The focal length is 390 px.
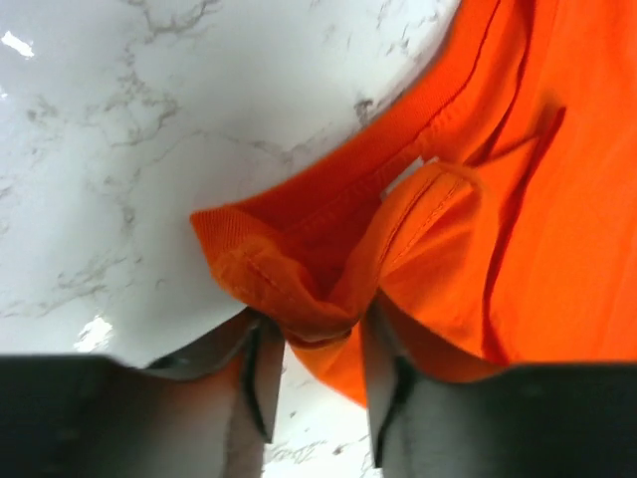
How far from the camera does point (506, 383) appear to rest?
0.033m

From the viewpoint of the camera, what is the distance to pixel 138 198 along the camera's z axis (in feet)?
0.381

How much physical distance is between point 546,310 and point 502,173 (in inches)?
4.86

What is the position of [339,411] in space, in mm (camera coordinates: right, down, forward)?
(8, 85, 193)

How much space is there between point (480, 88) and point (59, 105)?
5.93 inches

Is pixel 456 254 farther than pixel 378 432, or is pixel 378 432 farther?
pixel 456 254

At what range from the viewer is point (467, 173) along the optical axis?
5.71 inches

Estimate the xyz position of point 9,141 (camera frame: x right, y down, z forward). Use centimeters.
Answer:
(-7.9, -2.5, 9.7)

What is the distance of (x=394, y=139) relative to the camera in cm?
14.9

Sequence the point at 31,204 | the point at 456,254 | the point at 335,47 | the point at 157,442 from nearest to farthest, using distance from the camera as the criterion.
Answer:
the point at 157,442, the point at 31,204, the point at 335,47, the point at 456,254

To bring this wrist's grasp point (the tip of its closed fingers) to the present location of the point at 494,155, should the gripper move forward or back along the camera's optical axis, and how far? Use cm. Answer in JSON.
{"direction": "forward", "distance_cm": 2.8}

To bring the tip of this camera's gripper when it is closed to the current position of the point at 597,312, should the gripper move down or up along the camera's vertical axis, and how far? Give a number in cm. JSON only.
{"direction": "down", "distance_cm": 3.7}

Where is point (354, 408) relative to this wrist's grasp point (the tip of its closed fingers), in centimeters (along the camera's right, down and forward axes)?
(1.7, 6.7, 4.9)

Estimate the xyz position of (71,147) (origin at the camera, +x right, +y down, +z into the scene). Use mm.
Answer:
(-68, -25, 104)

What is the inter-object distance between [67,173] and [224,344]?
6.6cm

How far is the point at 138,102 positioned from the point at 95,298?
0.060 m

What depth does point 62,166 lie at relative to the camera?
10.4 cm

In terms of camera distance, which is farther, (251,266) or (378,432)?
(251,266)

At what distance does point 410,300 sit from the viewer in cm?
15.3

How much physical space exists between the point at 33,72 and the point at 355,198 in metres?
0.101

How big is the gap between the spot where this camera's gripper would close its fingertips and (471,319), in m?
0.076

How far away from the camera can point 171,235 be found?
0.125 meters

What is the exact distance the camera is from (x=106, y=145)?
108 millimetres

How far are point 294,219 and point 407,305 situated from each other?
56mm

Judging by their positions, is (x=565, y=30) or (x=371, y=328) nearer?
(x=371, y=328)

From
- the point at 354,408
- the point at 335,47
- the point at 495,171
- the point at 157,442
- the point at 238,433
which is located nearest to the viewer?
the point at 157,442

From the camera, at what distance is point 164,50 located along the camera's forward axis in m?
0.107
